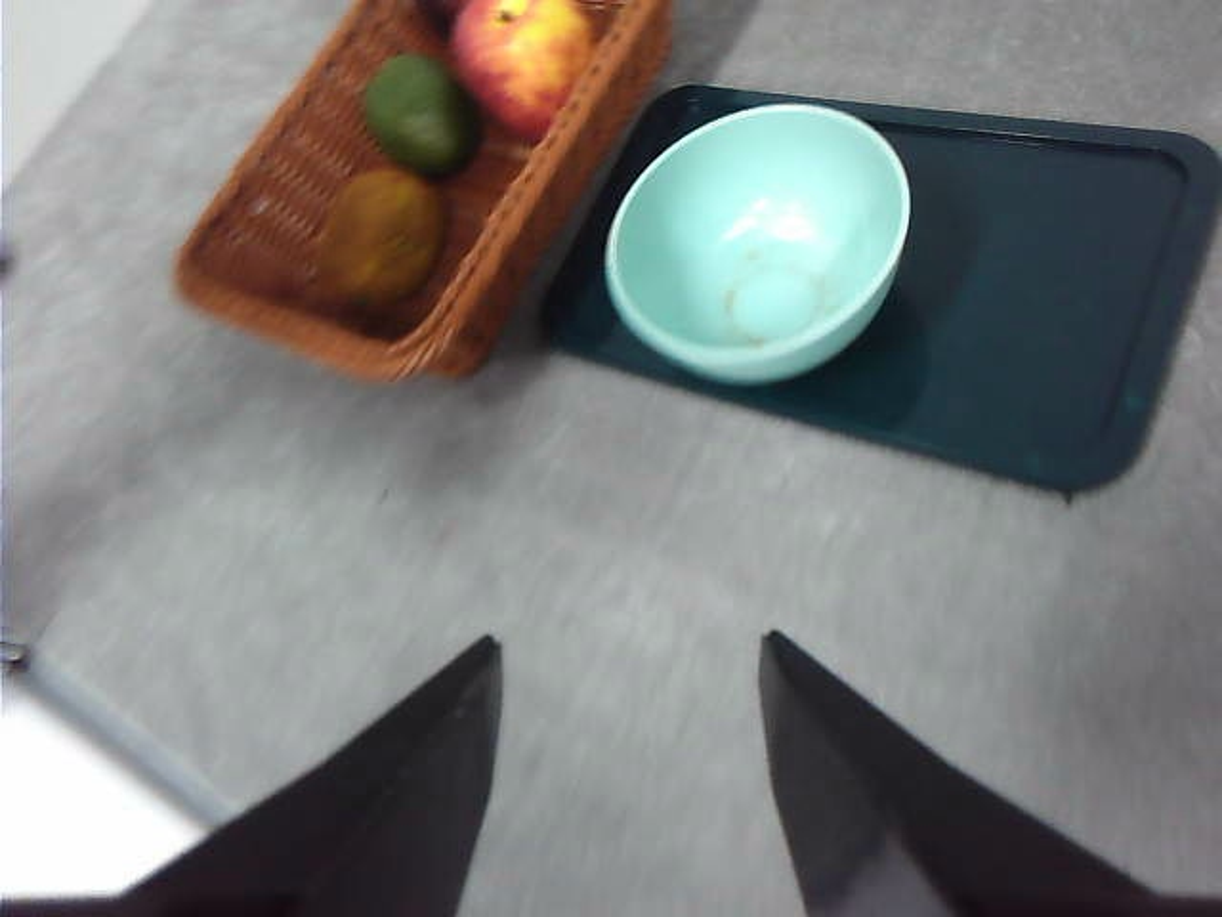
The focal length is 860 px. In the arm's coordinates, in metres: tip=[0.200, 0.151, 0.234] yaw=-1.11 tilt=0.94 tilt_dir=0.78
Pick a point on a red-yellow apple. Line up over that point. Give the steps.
Red-yellow apple: pixel (518, 50)
Going straight down, the gripper lands at: (866, 820)
Error right in the picture ≈ -0.108 m
Error up in the picture ≈ 0.338 m
Picture right, in the arm's axes = (cos(yaw), sin(yaw)) = (cos(-1.11), sin(-1.11)) = (0.445, -0.896)
Picture up, in the arm's axes = (-sin(yaw), cos(yaw)) = (0.896, 0.445)
Move = error right × picture right + error up × picture up = -0.108 × (0.445, -0.896) + 0.338 × (0.896, 0.445) = (0.255, 0.247) m
Goal = tip + move = (0.200, 0.151) + (0.255, 0.247) = (0.455, 0.398) m
Length of the move = √(0.255² + 0.247²) = 0.355 m
Already lined up (within 0.02 m)? 0.355 ≥ 0.02, so no
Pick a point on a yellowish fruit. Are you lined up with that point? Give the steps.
Yellowish fruit: pixel (379, 234)
Going straight down, the gripper lands at: (866, 820)
Error right in the picture ≈ -0.199 m
Error up in the picture ≈ 0.278 m
Picture right, in the arm's axes = (cos(yaw), sin(yaw)) = (cos(-1.11), sin(-1.11)) = (0.445, -0.896)
Picture up, in the arm's axes = (-sin(yaw), cos(yaw)) = (0.896, 0.445)
Move = error right × picture right + error up × picture up = -0.199 × (0.445, -0.896) + 0.278 × (0.896, 0.445) = (0.161, 0.302) m
Goal = tip + move = (0.200, 0.151) + (0.161, 0.302) = (0.361, 0.453) m
Length of the move = √(0.161² + 0.302²) = 0.342 m
Lined up (within 0.02 m)? 0.342 ≥ 0.02, so no
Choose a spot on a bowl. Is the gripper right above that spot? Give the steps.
Bowl: pixel (758, 237)
Going straight down, the gripper lands at: (866, 820)
Error right in the picture ≈ -0.013 m
Error up in the picture ≈ 0.245 m
Picture right, in the arm's axes = (cos(yaw), sin(yaw)) = (cos(-1.11), sin(-1.11)) = (0.445, -0.896)
Picture up, in the arm's axes = (-sin(yaw), cos(yaw)) = (0.896, 0.445)
Move = error right × picture right + error up × picture up = -0.013 × (0.445, -0.896) + 0.245 × (0.896, 0.445) = (0.214, 0.121) m
Goal = tip + move = (0.200, 0.151) + (0.214, 0.121) = (0.414, 0.272) m
Length of the move = √(0.214² + 0.121²) = 0.246 m
Lined up (within 0.02 m)? 0.246 ≥ 0.02, so no
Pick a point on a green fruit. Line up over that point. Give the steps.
Green fruit: pixel (422, 113)
Going straight down, the gripper lands at: (866, 820)
Error right in the picture ≈ -0.173 m
Error up in the picture ≈ 0.340 m
Picture right, in the arm's axes = (cos(yaw), sin(yaw)) = (cos(-1.11), sin(-1.11)) = (0.445, -0.896)
Picture up, in the arm's axes = (-sin(yaw), cos(yaw)) = (0.896, 0.445)
Move = error right × picture right + error up × picture up = -0.173 × (0.445, -0.896) + 0.340 × (0.896, 0.445) = (0.228, 0.306) m
Goal = tip + move = (0.200, 0.151) + (0.228, 0.306) = (0.428, 0.457) m
Length of the move = √(0.228² + 0.306²) = 0.382 m
Already lined up (within 0.02 m)? 0.382 ≥ 0.02, so no
